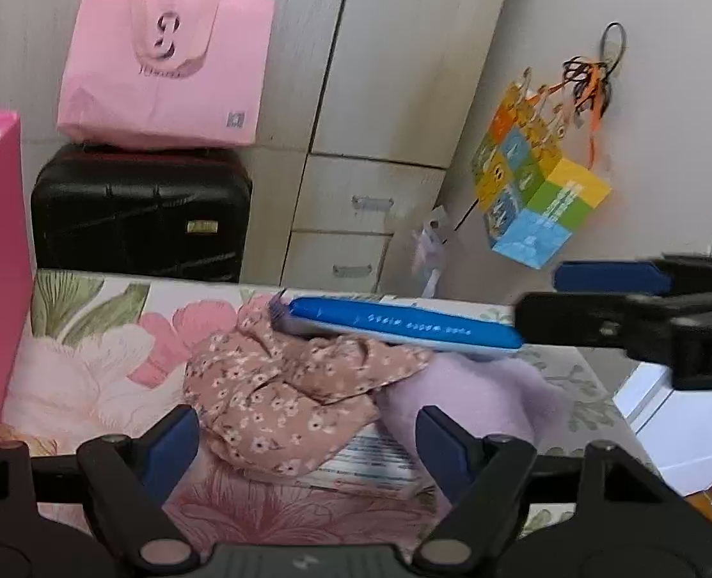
What depth does the camera see point 62,187 at?
Answer: Approximately 59.0cm.
Compute the depth of point 349,137 in camera coordinates.
Answer: Maybe 94.4cm.
distance from camera to point 150,412?
Answer: Around 20.1cm.
Which is closer to where the photo was taken from, point 299,467 or point 507,227?
Answer: Point 299,467 is closest.
